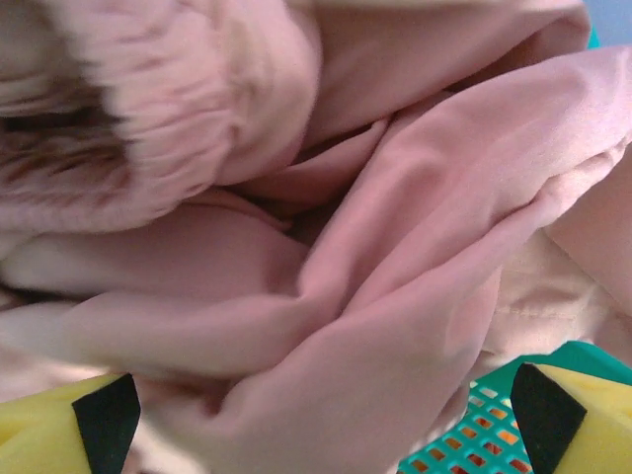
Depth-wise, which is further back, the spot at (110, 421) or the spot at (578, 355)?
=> Comparing the spot at (578, 355) and the spot at (110, 421), the more distant object is the spot at (578, 355).
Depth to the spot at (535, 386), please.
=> Measured from the camera, the spot at (535, 386) is 8.4 centimeters away.
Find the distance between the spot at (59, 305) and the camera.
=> Along the camera's viewing axis, the spot at (59, 305) is 8.8 centimeters out.
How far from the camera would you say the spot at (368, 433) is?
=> In camera coordinates, the spot at (368, 433) has a depth of 8.0 centimeters.
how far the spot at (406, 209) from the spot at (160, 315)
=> The vector from the spot at (406, 209) to the spot at (160, 315) has a length of 5.6 centimeters.
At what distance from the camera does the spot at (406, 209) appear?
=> The z-distance from the camera to the spot at (406, 209) is 8.2 centimeters.
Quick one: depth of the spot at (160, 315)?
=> The spot at (160, 315) has a depth from the camera of 7.9 centimeters.
